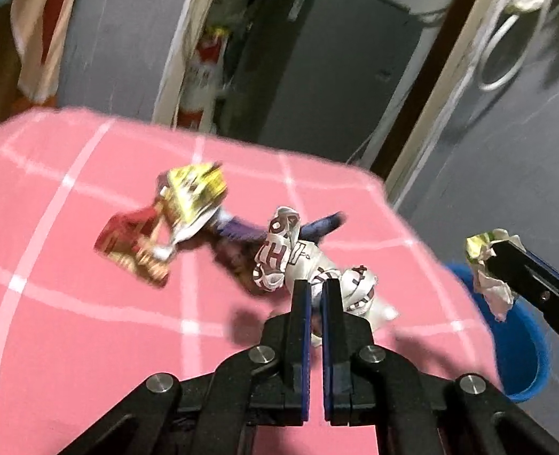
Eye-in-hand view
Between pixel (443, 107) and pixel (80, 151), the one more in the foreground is pixel (80, 151).
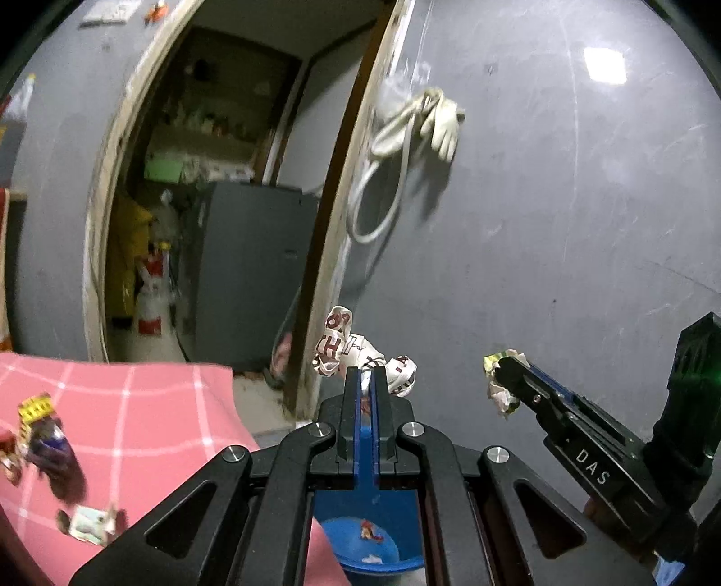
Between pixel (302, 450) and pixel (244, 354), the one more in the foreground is pixel (302, 450).
